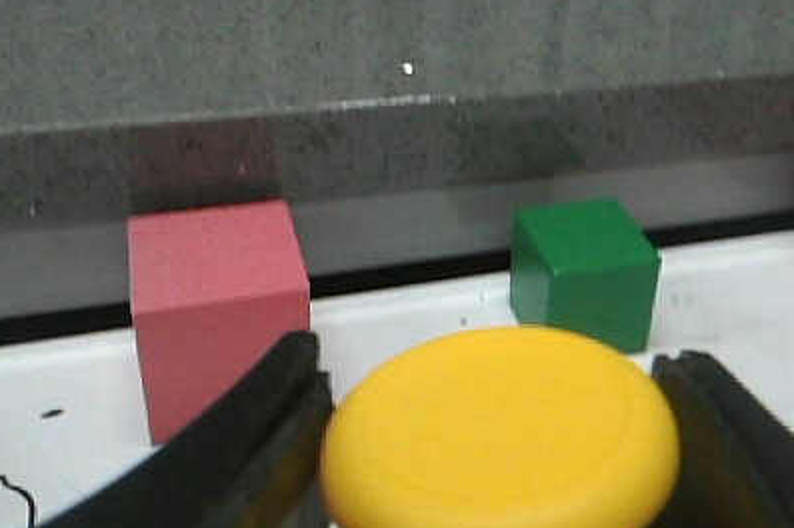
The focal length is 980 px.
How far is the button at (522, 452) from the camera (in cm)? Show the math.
Physical span ≈ 3.7 cm
Endpoints: (331, 508), (669, 411)
Span in pixels = √((669 − 331)² + (508 − 411)²) = 352 px
Depth = focal length × physical span ÷ span in pixels = 980 × 3.7 ÷ 352 = 10.3 cm
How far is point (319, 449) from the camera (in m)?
0.11
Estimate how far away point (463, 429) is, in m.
0.10
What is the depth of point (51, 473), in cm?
34.4
